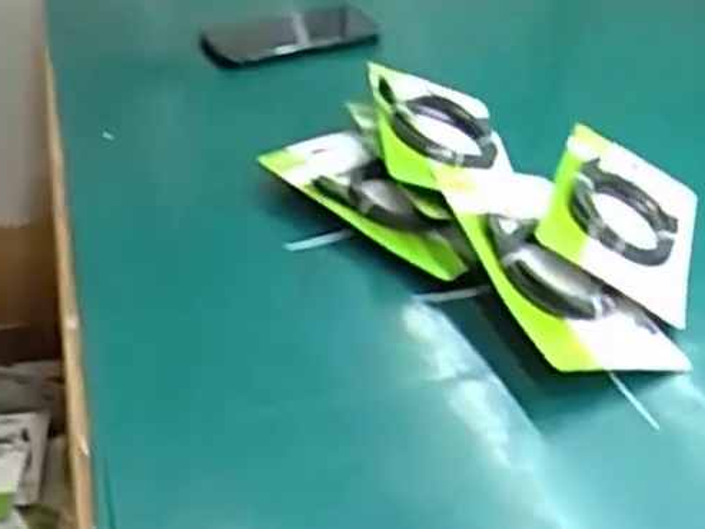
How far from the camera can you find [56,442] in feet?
3.722

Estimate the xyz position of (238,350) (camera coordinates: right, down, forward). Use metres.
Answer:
(-0.116, 0.087, 0.969)

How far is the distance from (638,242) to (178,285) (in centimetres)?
57.3

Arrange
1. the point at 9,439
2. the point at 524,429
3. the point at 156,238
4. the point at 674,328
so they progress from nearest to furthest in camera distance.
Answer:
the point at 524,429, the point at 674,328, the point at 9,439, the point at 156,238

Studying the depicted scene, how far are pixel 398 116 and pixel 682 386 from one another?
0.274 metres

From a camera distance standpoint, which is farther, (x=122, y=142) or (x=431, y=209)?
(x=122, y=142)

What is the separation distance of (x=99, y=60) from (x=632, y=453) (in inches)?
32.16

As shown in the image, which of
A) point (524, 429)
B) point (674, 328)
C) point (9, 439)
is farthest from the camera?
point (9, 439)

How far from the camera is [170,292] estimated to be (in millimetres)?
1073

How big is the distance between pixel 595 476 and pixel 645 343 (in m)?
0.109

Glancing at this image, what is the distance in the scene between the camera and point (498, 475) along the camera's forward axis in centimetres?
49.1

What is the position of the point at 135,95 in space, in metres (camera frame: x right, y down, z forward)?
(-0.252, -0.197, 1.112)

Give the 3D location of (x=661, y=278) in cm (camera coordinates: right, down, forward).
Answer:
(19.2, 0.8, 59.9)

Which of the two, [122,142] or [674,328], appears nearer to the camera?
[674,328]

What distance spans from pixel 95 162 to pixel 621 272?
0.766 m

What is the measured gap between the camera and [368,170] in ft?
2.217

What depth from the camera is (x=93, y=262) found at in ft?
4.077

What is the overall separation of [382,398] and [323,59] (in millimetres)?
449

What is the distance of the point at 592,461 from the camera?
1.616 feet

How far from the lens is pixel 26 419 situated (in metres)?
1.130

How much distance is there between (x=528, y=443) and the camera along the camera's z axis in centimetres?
50.5

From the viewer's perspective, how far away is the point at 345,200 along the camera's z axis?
645 millimetres

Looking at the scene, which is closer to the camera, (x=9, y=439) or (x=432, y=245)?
(x=432, y=245)
